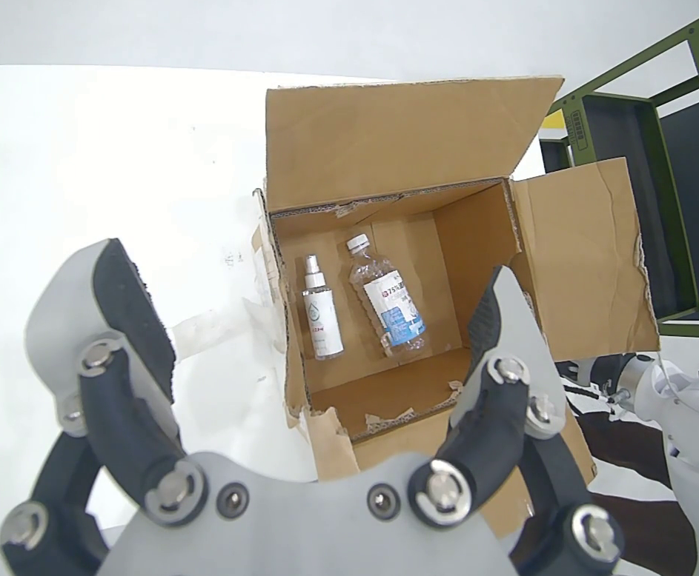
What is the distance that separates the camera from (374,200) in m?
0.38

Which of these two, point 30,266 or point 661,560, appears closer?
point 30,266

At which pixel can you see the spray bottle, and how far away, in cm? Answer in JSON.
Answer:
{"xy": [320, 317], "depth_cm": 47.2}

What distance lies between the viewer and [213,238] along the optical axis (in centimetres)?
46.4

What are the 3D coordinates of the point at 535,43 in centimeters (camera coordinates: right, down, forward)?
(87.1, -113.1, 157.6)

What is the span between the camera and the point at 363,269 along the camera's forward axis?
0.50 metres

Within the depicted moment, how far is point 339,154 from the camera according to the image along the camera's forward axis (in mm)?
311

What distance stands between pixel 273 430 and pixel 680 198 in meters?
1.40

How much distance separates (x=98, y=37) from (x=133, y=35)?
0.10m

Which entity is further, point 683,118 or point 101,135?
point 683,118

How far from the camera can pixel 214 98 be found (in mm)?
466

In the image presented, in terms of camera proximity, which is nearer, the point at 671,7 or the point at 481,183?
the point at 481,183

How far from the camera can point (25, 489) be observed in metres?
0.38

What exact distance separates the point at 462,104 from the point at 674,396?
411mm

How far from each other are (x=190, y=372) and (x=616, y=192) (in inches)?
21.96

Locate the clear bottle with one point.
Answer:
[389,305]

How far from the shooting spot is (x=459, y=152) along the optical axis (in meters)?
0.37

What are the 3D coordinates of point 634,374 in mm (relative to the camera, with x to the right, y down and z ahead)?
(354, 107, 470)

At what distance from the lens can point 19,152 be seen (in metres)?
0.38
